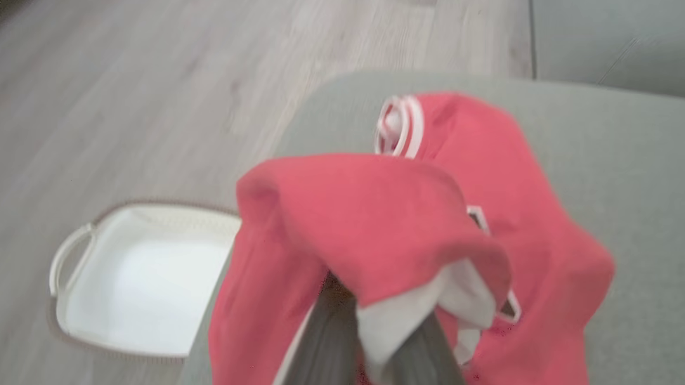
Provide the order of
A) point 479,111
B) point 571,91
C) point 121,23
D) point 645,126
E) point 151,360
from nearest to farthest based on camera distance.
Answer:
point 479,111, point 645,126, point 571,91, point 151,360, point 121,23

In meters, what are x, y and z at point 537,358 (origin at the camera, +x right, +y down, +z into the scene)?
(0.101, 0.086, 0.165)

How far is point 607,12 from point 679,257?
0.46 meters

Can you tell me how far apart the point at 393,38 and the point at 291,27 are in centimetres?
32.5

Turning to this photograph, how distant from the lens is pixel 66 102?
1025 millimetres

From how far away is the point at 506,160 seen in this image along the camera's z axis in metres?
0.21

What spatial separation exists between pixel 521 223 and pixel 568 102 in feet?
0.79

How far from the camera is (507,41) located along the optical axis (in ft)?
3.20

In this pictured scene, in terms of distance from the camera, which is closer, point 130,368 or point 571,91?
point 571,91

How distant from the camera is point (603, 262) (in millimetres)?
166

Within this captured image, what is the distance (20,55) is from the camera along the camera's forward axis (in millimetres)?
1188

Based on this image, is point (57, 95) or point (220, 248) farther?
point (57, 95)

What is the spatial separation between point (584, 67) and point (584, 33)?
62 millimetres

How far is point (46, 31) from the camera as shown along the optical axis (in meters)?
1.25

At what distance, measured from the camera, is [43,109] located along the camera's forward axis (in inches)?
40.11

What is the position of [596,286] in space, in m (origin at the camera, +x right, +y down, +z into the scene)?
(0.135, 0.050, 0.168)

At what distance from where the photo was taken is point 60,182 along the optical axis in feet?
2.84

